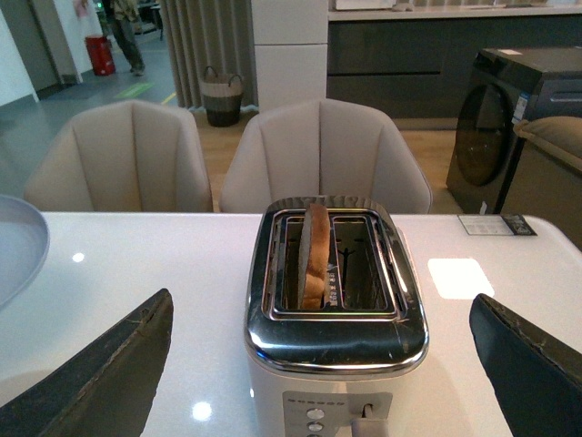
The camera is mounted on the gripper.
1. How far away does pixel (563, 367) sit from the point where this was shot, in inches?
2.8 in.
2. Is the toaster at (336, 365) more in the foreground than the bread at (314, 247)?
Yes.
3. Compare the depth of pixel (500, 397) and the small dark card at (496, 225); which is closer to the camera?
Pixel (500, 397).
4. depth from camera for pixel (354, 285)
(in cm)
46.6 cm.
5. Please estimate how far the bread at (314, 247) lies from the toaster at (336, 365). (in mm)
103 mm.
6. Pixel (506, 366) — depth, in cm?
8.5 cm.
